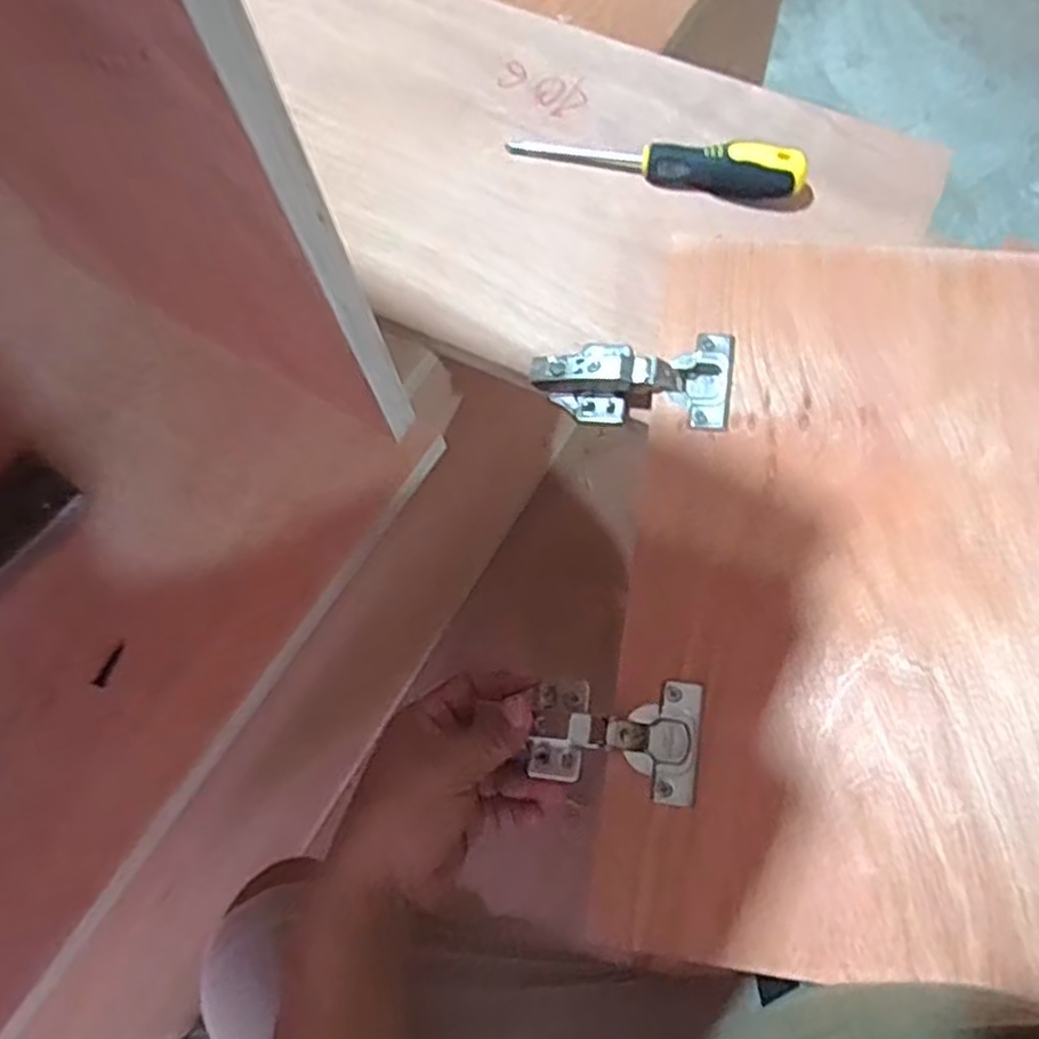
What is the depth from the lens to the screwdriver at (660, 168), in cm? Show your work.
Edge pixels: (513, 155), (807, 157)
True size across the view: about 20.2 cm
Size in the image = sqrt((807 - 513)^2 + (157 - 155)^2) = 294 px
Focal length: about 800 px
Distance from the camera = focal length * true size / size in the image = 800 * 20.2 / 294 = 55.0 cm
